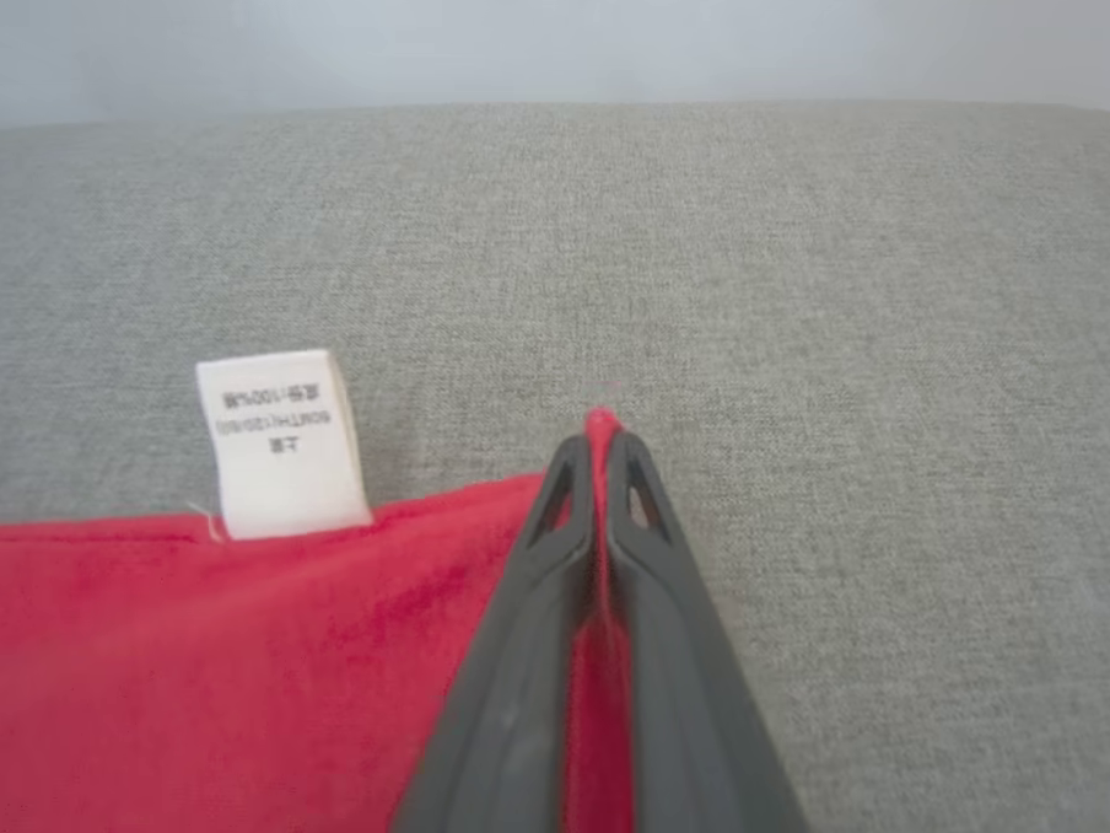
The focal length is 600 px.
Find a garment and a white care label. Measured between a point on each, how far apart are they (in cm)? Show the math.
Garment: pixel (116, 675), depth ~ 10.3 cm
White care label: pixel (274, 398), depth ~ 10.6 cm
Difference in the image plane ~ 5.6 cm
Depth difference = 10.6 - 10.3 = 0.3 cm
Straight-line distance = sqrt(difference in the image plane**2 + depth difference**2) = sqrt(5.6**2 + 0.3**2) = 5.6 cm
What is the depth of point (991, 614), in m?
0.114
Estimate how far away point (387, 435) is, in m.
0.131
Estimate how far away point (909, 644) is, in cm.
11.1
